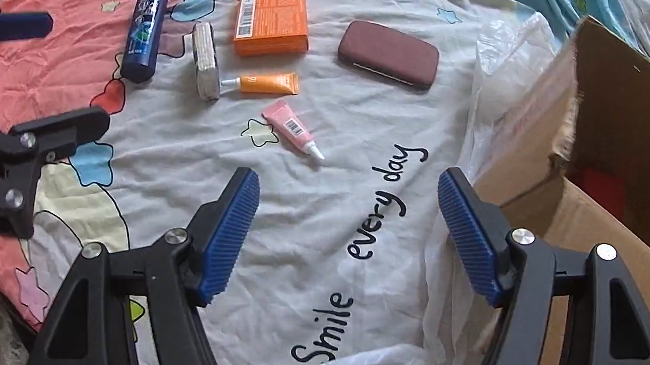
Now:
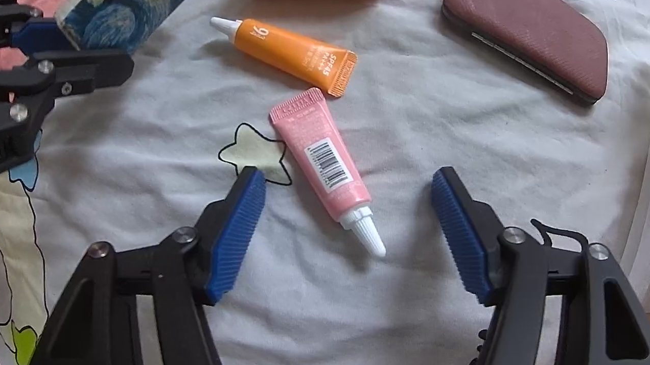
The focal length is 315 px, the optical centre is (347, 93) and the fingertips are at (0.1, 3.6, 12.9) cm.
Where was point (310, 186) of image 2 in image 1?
[287, 140]
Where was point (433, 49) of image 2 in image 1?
[335, 74]
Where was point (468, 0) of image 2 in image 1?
[350, 47]
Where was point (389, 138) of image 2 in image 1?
[318, 114]
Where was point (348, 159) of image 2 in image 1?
[302, 125]
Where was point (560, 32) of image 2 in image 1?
[405, 53]
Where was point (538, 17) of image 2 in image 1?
[391, 48]
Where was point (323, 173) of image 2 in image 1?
[292, 131]
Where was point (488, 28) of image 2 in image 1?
[361, 59]
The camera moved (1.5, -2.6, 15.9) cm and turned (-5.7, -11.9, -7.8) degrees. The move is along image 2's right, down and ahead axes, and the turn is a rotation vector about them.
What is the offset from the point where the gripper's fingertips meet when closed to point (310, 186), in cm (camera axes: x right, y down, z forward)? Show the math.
Match in image 1: (287, 140)
Lens distortion: small
Corrected for the turn = (287, 140) rotated by (5.7, 11.9, 7.8) degrees = (350, 104)
Shift in y = 104 - 186 = -82 px
Pixels from centre = 104 - 93 = 11 px
Depth = (focal length × move down - pixels from centre × move ahead) / shift = (315 × (-2.6) - 11 × 15.9) / (-82) = (-819 - 174.9) / (-82) = -993.9 / (-82) = 12.1 cm
Right of the camera = (x - centre x) × depth / focal length = (310 - 347) × 12.1 / 315 = -1.4 cm
Down from the camera = (y - centre y) × depth / focal length = (186 - 93) × 12.1 / 315 = 3.6 cm
From the fingertips = (right, down, depth) - fingertips = (-1.4, 3.6, 12.1) - (0.1, 3.6, 12.9) = (-1.5, 0.0, -0.8) cm
If I closed now, would that point be between the fingertips? yes
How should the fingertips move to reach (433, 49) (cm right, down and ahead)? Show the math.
Match in image 1: (335, 74)
Lens distortion: too large to triangulate
Estimated depth ≈ 14.8 cm
Right of the camera = (x - centre x) × depth / focal length = (433 - 347) × 14.8 / 315 = 4.0 cm
Down from the camera = (y - centre y) × depth / focal length = (49 - 93) × 14.8 / 315 = -2.1 cm
From the fingertips = (right, down, depth) - fingertips = (4.0, -2.1, 14.8) - (0.1, 3.6, 12.9) = (3.9, -5.7, 1.9) cm
If I closed now, would that point be between the fingertips? no
